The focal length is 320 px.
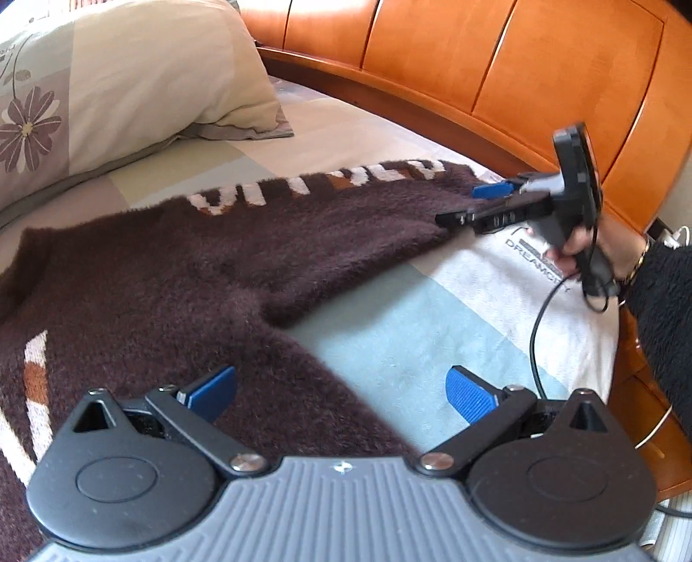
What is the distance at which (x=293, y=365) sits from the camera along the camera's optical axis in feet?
0.649

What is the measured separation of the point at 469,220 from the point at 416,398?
17.1cm

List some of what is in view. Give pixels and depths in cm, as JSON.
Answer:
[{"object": "sweater", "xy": [152, 277], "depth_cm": 21.9}, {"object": "wooden headboard", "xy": [476, 65], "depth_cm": 41.7}, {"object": "bed", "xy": [389, 346], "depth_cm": 23.8}]

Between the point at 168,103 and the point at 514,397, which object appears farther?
the point at 168,103

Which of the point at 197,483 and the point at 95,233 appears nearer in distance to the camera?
the point at 197,483

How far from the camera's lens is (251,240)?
266mm

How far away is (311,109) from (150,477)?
1.988 feet

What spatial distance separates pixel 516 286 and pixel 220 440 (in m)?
0.316

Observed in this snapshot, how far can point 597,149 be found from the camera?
1.157ft

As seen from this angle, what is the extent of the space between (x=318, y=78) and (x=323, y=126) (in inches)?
10.04

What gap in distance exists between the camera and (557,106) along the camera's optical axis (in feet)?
1.195

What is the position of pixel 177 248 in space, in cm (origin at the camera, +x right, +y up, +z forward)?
(-14.0, 3.3, 24.3)

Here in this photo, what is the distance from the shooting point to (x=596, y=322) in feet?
0.962

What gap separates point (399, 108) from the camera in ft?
1.794

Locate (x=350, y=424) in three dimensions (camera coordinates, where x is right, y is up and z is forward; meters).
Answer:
(0.004, -0.082, 0.184)

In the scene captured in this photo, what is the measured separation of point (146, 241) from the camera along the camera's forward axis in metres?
0.243

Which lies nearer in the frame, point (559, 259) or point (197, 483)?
point (197, 483)

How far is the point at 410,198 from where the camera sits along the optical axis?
34.7cm
